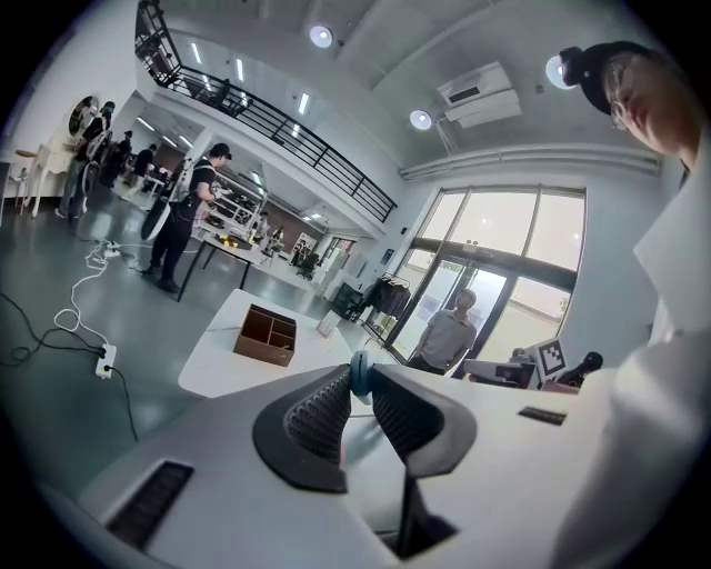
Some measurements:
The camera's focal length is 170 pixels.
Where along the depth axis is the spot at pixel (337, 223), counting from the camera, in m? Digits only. 5.7
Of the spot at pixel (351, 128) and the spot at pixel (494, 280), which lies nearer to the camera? spot at pixel (494, 280)
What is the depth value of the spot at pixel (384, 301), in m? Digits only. 3.5
